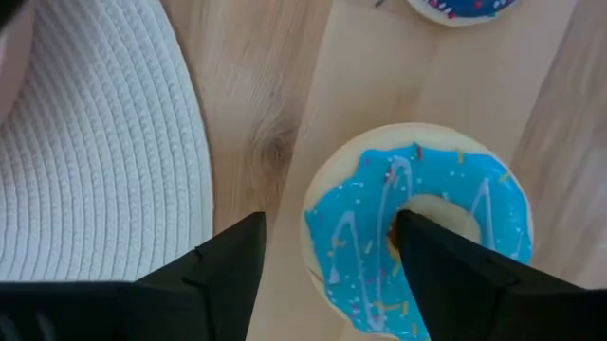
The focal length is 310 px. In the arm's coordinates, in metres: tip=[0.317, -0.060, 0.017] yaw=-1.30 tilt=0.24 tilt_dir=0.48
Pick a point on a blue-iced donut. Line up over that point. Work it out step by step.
Blue-iced donut: pixel (370, 227)
Where the gripper would land: (334, 227)
Offset right in the image ≈ 0.013 m
Offset up in the image ≈ 0.002 m
Image right, in the arm's axes = (cos(yaw), sin(yaw)) = (cos(-1.30), sin(-1.30)) = (0.267, -0.964)
Image up, in the arm's axes = (-sin(yaw), cos(yaw)) = (0.964, 0.267)
Move = offset right × image right + offset up × image up = 0.013 × (0.267, -0.964) + 0.002 × (0.964, 0.267) = (0.005, -0.012) m
Target = tip + move = (0.317, -0.060) + (0.005, -0.012) = (0.322, -0.072) m
Distance to move = √(0.005² + (-0.012)²) = 0.013 m
Lined up already (within 0.02 m)? 0.013 < 0.02, so yes
